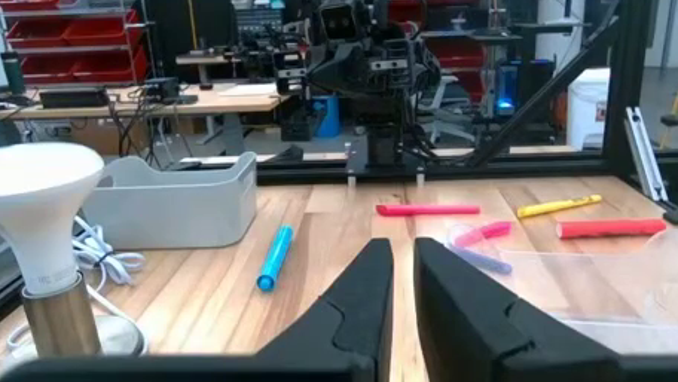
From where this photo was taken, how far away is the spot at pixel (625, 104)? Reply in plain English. That's 0.700 meters.
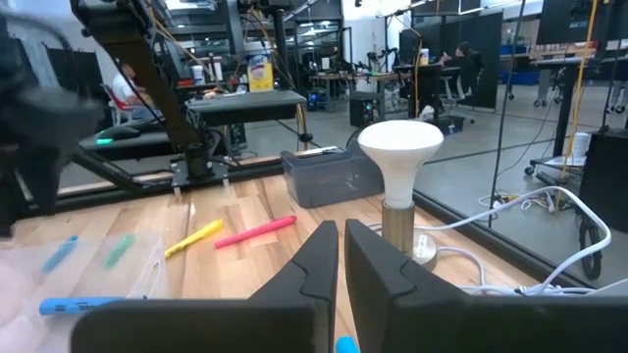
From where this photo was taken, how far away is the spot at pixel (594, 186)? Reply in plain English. That's 2.022 meters.
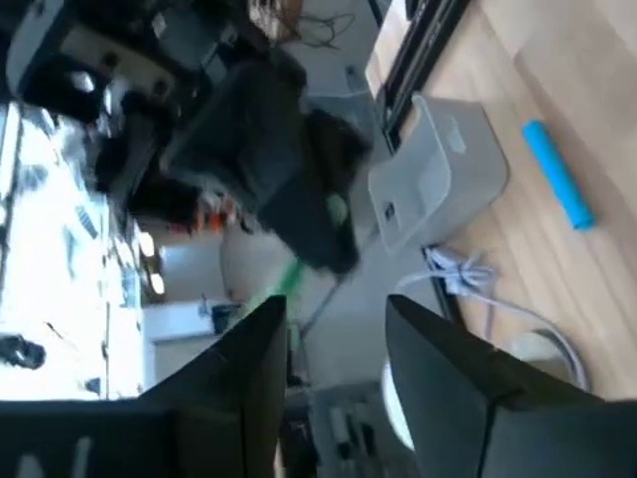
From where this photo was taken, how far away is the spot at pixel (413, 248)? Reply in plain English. That's 0.610 meters.
